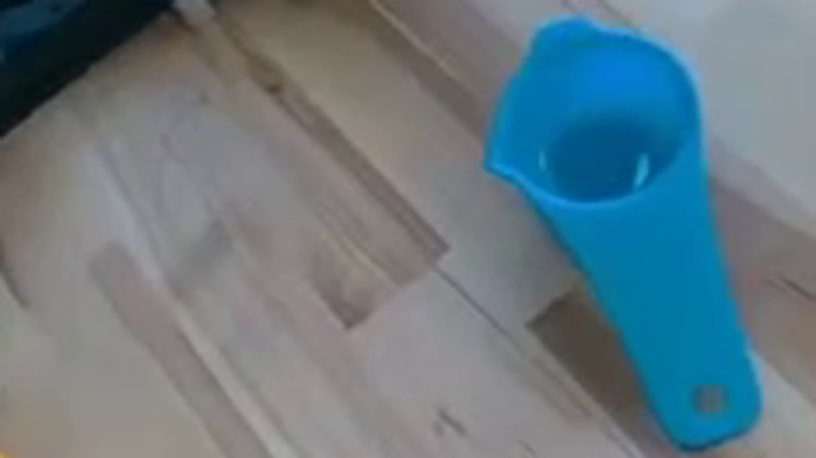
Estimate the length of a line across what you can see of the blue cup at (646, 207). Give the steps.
Physical size: about 12.3 cm
Edge pixels: (533, 40), (752, 365)
Size in pixels = sqrt((752 - 533)^2 + (365 - 40)^2) = 392 px
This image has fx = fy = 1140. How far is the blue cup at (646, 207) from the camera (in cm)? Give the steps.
Depth = focal length * physical size / size in pixels = 1140 * 12.3 / 392 = 35.8 cm
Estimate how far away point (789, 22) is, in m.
0.377
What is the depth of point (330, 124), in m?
0.415
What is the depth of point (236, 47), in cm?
44.5
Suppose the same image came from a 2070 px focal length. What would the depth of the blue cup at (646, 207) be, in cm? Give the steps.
Depth = focal length * physical size / size in pixels = 2070 * 12.3 / 392 = 65.0 cm
